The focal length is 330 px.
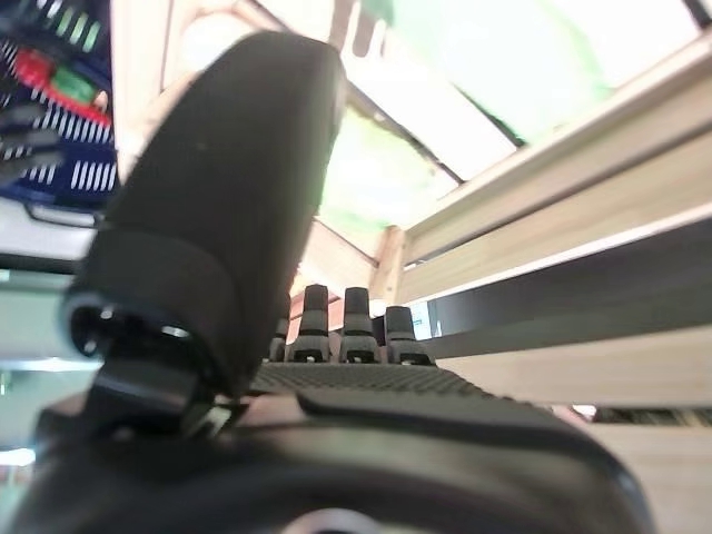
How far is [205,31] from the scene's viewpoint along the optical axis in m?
0.322

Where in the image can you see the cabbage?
[383,167]

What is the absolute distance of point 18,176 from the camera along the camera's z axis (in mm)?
665
